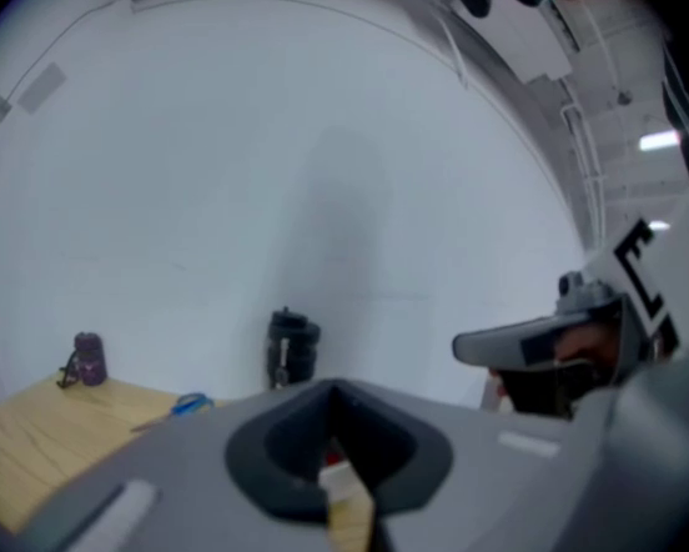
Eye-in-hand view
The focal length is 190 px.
(1) Judging from the image, how far is point (281, 130) from point (181, 272)? Answer in centimeters. Write numbers in words.
Solution: thirty-four centimetres
(2) Judging from the image, how far is point (442, 146) from point (463, 145)? Answer in centimeters. Write numbers in words.
Solution: fifteen centimetres
(3) Judging from the image, how far is point (262, 156) from point (162, 305)? Answer in centimeters. Write numbers in words.
Solution: thirty-four centimetres
(4) Tell me how far into the scene point (181, 272) sits, measured from the camera. Answer in centimeters. Write numbers in words.
Solution: twenty-six centimetres
(5) Need depth of point (165, 199) from the camera. Answer in centimeters. Write numbers in words.
Solution: twenty-five centimetres
(6) Point (463, 145) — depth? Answer in centimeters. Write numbers in words.
Solution: fifty-six centimetres
(7) What depth would a depth sensor at the camera report for point (262, 156)? Answer in centimeters. Write numbers in words.
Solution: thirty-two centimetres
(8) What's the camera's distance to point (281, 130)? Answer in centimeters. Write numbers in words.
Solution: thirty-three centimetres
